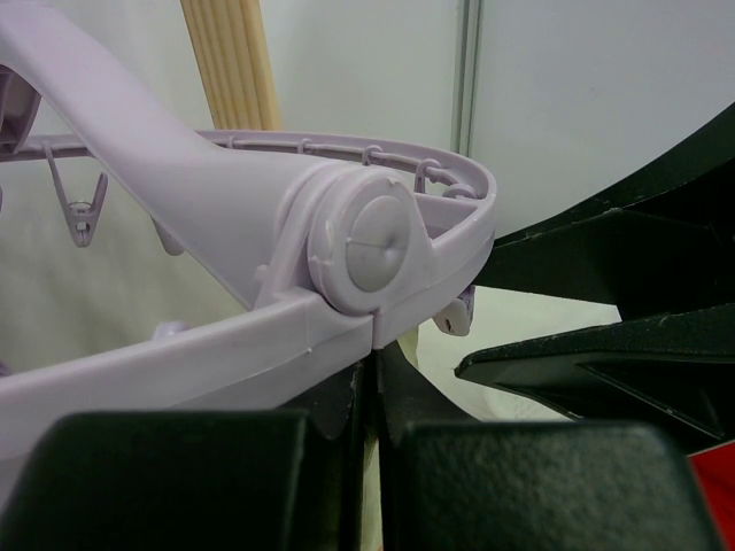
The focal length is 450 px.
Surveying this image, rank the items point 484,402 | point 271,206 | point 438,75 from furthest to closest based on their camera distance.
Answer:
point 438,75 > point 484,402 > point 271,206

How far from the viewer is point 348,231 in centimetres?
8.2

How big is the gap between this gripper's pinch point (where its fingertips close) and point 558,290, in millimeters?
84

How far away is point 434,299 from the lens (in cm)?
11.2

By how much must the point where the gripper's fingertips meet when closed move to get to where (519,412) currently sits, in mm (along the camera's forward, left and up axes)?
(371, -171, -138)

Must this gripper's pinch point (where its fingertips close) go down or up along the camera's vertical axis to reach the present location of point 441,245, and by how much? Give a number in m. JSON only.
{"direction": "up", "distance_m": 0.026}

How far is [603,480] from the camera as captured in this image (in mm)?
31

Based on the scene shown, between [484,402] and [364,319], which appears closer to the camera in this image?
[364,319]

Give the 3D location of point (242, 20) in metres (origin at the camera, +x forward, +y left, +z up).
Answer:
(0.285, 0.084, 0.165)

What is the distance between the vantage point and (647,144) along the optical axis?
646 mm

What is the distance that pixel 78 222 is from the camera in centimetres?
33.4

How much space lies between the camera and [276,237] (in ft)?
0.28

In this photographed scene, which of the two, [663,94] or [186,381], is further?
[663,94]

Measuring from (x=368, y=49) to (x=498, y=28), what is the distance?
24.3 centimetres

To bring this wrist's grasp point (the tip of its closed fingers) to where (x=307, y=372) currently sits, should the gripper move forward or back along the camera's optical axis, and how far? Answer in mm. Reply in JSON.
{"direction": "back", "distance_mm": 61}

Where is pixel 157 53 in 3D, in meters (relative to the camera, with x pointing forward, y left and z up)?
(0.401, 0.194, 0.202)

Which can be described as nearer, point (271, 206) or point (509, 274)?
point (271, 206)

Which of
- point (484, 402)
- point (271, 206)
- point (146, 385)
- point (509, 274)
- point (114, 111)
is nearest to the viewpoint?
point (146, 385)

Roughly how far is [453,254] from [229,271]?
2.12 inches

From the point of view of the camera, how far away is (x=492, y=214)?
13.4cm

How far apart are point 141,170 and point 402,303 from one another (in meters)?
0.07

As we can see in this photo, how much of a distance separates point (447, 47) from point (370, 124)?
0.648ft

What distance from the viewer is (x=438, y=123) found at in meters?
0.78

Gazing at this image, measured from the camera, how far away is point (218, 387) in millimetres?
73

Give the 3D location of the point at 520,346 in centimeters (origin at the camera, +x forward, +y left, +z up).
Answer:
(14.0, -4.6, -2.1)

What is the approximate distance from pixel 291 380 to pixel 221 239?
3.4 centimetres

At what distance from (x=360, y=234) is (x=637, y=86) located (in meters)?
0.70
